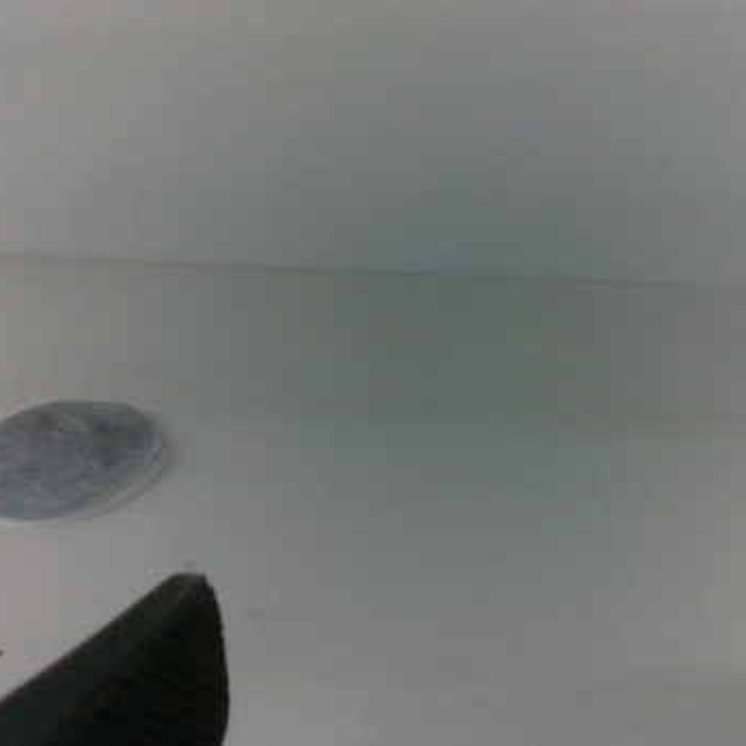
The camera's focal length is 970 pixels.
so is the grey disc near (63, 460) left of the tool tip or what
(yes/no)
yes
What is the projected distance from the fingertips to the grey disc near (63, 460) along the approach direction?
289 millimetres
